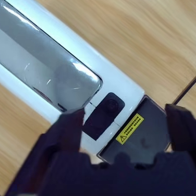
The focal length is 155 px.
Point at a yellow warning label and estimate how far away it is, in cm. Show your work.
Pixel: (129, 129)
Endpoints: (118, 142), (140, 115)
Apparent span = sqrt((140 - 118)^2 + (142 - 115)^2) = 35 px
True span ≈ 4.5 cm
Distance from the camera = focal length * true span / apparent span = 155 * 4.5 / 35 = 19.9 cm
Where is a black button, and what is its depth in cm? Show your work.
Pixel: (106, 111)
Endpoints: (87, 134), (119, 97)
Apparent span = sqrt((119 - 87)^2 + (134 - 97)^2) = 49 px
True span ≈ 4.8 cm
Distance from the camera = focal length * true span / apparent span = 155 * 4.8 / 49 = 15.2 cm
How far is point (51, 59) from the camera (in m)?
0.146
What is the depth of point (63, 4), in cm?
35.5
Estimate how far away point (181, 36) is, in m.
0.370
